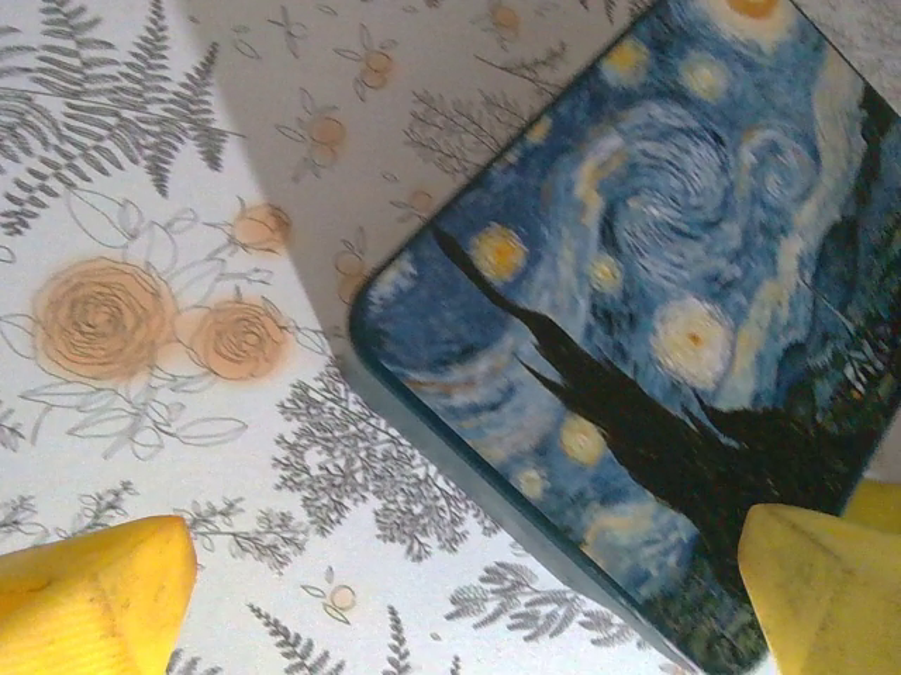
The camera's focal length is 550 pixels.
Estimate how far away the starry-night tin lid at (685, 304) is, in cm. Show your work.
Real span ≈ 12.5 cm
Opposite edges: (520, 136), (857, 480)
Apparent span = √((857 − 520)² + (480 − 136)²) = 482 px
Distance = focal length × real span ÷ apparent span = 550 × 12.5 ÷ 482 = 14.3 cm
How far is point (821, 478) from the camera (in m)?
0.140
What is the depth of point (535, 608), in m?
0.191
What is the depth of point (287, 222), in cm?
19.2
